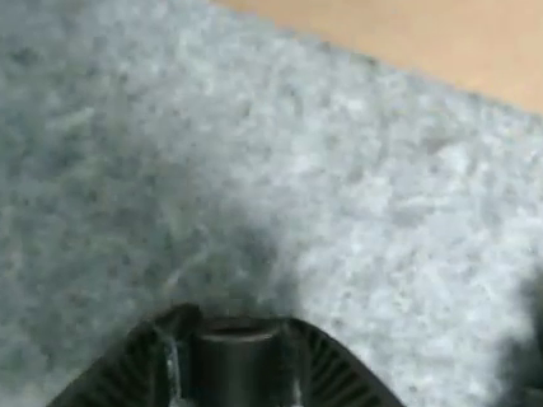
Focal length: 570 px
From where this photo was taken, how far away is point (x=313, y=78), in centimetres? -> 12.9 cm.
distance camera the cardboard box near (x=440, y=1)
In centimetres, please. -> 10.3 cm.
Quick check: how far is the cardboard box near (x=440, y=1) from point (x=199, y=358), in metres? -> 0.079 m.
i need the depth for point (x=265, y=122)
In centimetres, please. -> 12.5 cm.
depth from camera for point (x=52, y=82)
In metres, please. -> 0.119 m.
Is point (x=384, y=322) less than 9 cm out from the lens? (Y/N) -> N.
